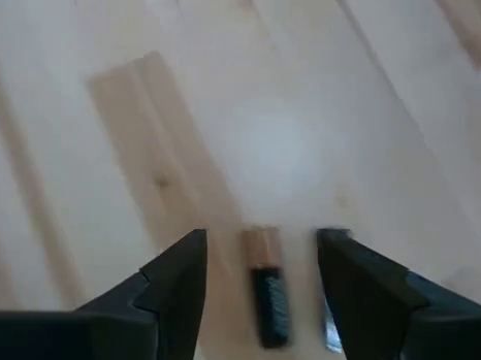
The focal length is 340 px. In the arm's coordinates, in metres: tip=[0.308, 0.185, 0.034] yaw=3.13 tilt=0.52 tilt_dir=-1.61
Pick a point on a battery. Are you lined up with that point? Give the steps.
Battery: pixel (267, 294)
Going straight down, the gripper lands at: (254, 242)
Gap right in the image ≈ 0.004 m
Gap up in the image ≈ -0.020 m
Image right, in the arm's axes = (cos(yaw), sin(yaw)) = (cos(3.13), sin(3.13)) = (-1.000, 0.012)
Image up, in the arm's axes = (-sin(yaw), cos(yaw)) = (-0.012, -1.000)
Move = gap right × image right + gap up × image up = 0.004 × (-1.000, 0.012) + (-0.020) × (-0.012, -1.000) = (-0.004, 0.020) m
Target = tip + move = (0.308, 0.185) + (-0.004, 0.020) = (0.304, 0.205) m
Length of the move = √((-0.004)² + 0.020²) = 0.02040 m
Lined up (within 0.02 m)? 0.02040 ≥ 0.02, so no
